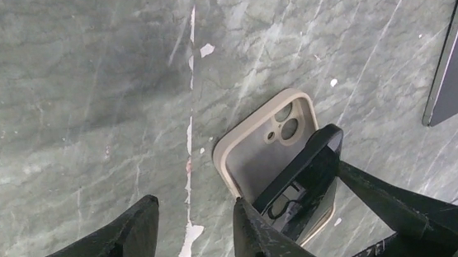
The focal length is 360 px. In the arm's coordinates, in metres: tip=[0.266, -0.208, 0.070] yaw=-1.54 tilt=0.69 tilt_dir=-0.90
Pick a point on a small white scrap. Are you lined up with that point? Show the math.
Small white scrap: at (209, 48)
Spot straight below the gripper: (137, 149)
Offset right in the picture ≈ 0.044 m
Offset up in the picture ≈ 0.050 m
Picture right, in the arm's axes = (cos(yaw), sin(yaw)) = (cos(-1.54), sin(-1.54)) = (0.031, -1.000)
Picture up, in the arm's axes = (-sin(yaw), cos(yaw)) = (1.000, 0.031)
Move = offset right * picture right + offset up * picture up = 0.044 * (0.031, -1.000) + 0.050 * (1.000, 0.031) = (0.051, -0.042) m
Target = tip + move = (0.266, -0.208) + (0.051, -0.042) = (0.317, -0.250) m
Length of the move = sqrt(0.051^2 + (-0.042)^2) = 0.066 m
Lined up (within 0.02 m)? 0.066 >= 0.02, so no
